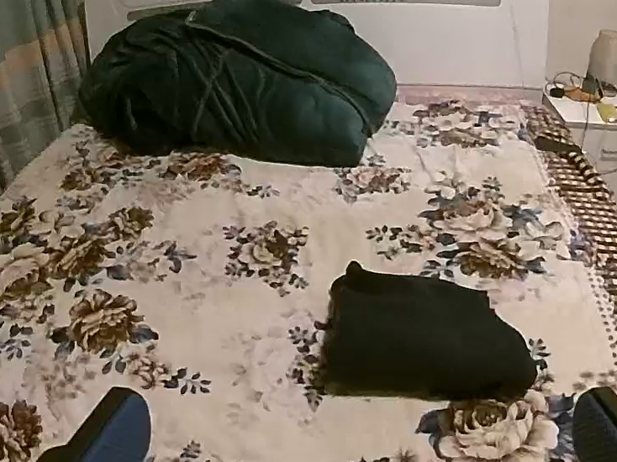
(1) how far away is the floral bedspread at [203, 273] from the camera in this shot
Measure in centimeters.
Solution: 101.6 centimeters
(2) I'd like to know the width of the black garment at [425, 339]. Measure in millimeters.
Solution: 353 millimeters
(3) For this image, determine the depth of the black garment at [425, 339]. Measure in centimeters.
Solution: 86.1 centimeters
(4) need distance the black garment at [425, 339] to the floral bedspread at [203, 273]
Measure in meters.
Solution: 0.461 meters
